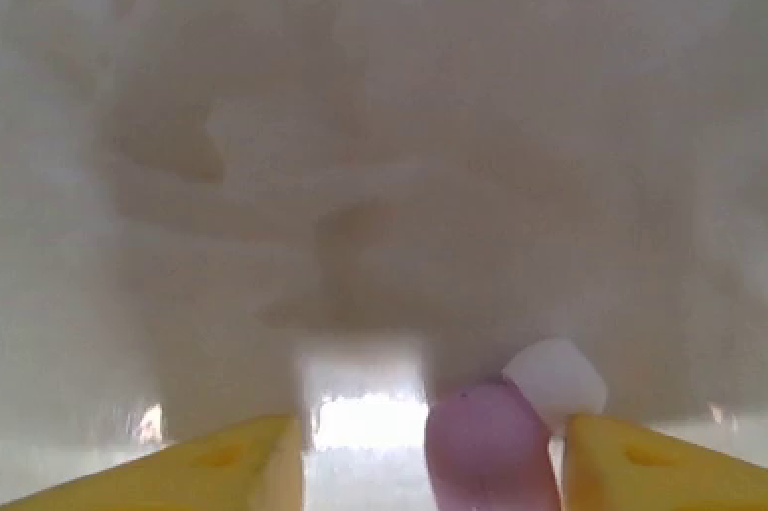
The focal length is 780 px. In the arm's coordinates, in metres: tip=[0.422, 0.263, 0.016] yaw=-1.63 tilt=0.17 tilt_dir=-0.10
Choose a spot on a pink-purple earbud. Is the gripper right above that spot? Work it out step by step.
Pink-purple earbud: at (492, 478)
Going straight down, the gripper lands at: (434, 453)
Offset right in the picture ≈ 0.007 m
Offset up in the picture ≈ 0.002 m
Picture right, in the arm's axes = (cos(yaw), sin(yaw)) = (cos(-1.63), sin(-1.63)) = (-0.059, -0.998)
Picture up, in the arm's axes = (-sin(yaw), cos(yaw)) = (0.998, -0.059)
Move = offset right × picture right + offset up × picture up = 0.007 × (-0.059, -0.998) + 0.002 × (0.998, -0.059) = (0.002, -0.007) m
Goal = tip + move = (0.422, 0.263) + (0.002, -0.007) = (0.424, 0.256) m
Length of the move = √(0.002² + (-0.007)²) = 0.007 m
Lined up (within 0.02 m)? 0.007 < 0.02, so yes
